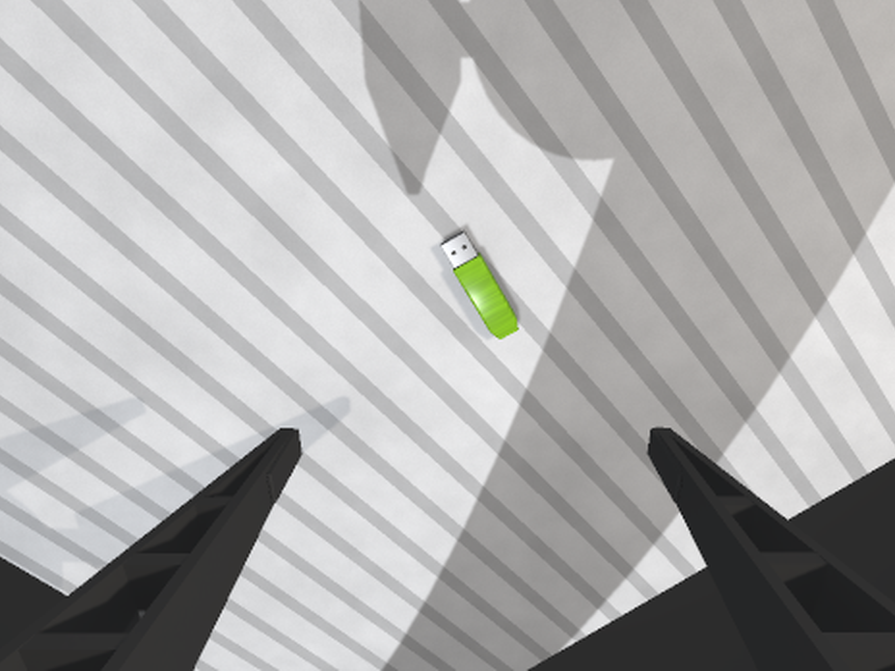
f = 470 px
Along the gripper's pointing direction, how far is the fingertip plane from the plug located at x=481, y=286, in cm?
10.6 cm or so.
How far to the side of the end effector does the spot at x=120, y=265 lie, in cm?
Estimate: 15.6 cm left.
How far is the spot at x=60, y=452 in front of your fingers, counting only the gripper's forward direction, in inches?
4.3 in forward.
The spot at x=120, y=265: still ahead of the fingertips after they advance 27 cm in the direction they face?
no
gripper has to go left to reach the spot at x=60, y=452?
yes
